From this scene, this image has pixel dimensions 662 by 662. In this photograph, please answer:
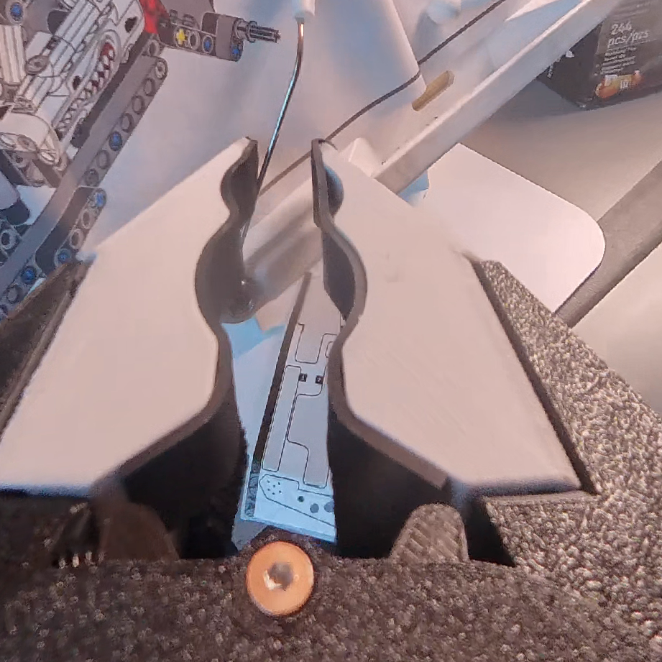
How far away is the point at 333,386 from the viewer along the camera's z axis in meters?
0.079

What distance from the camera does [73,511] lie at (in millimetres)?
65

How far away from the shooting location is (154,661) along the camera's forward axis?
0.053m

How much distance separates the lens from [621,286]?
316 mm

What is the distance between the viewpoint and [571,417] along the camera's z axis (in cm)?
7.7

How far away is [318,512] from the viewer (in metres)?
0.280

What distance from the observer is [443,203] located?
1.150 feet

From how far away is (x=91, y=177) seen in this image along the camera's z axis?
0.122 m
